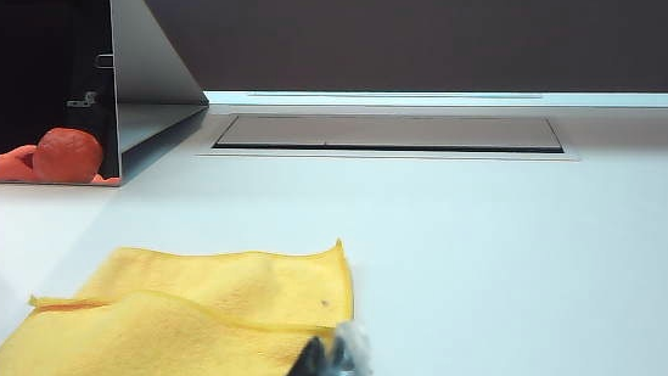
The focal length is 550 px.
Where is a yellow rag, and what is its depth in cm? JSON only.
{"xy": [168, 340], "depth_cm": 30.3}
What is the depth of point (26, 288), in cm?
38.3
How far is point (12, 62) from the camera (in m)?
0.513
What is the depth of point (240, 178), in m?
0.527
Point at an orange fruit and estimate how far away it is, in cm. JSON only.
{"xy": [67, 157], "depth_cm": 51.7}
